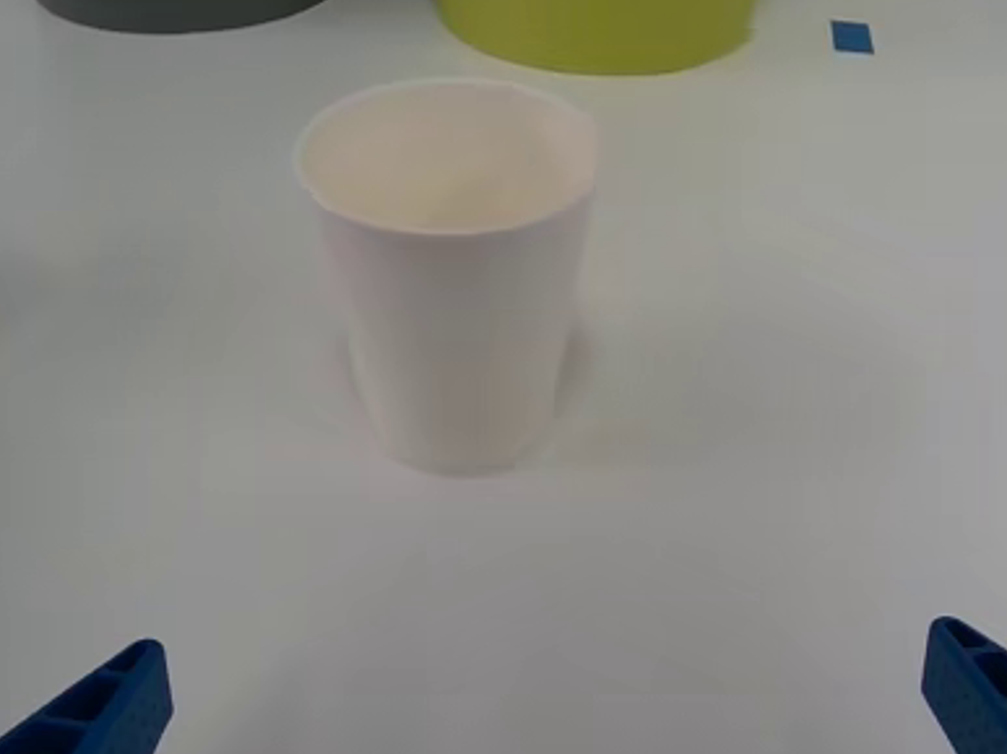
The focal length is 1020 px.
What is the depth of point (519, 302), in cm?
22.9
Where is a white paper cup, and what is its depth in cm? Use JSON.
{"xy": [454, 243], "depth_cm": 20.8}
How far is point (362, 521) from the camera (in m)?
0.255
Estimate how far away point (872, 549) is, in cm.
25.4
